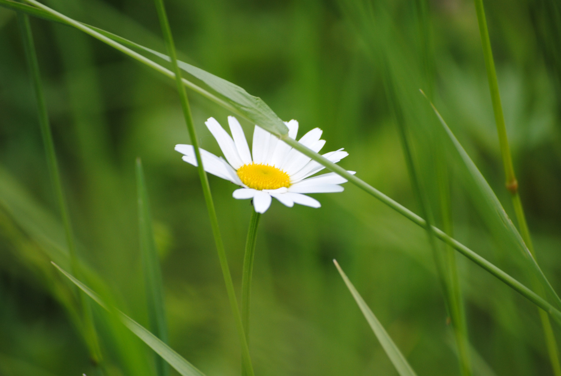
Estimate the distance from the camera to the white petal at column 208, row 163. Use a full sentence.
In camera coordinates, the white petal at column 208, row 163 has a depth of 4.3 in.
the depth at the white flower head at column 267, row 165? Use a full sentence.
Relative to the camera, the white flower head at column 267, row 165 sits at a depth of 5.3 in.
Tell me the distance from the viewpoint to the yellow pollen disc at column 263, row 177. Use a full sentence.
The distance from the camera to the yellow pollen disc at column 263, row 177 is 4.8 in.
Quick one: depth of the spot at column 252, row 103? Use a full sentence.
The z-distance from the camera to the spot at column 252, row 103 is 3.7 in.
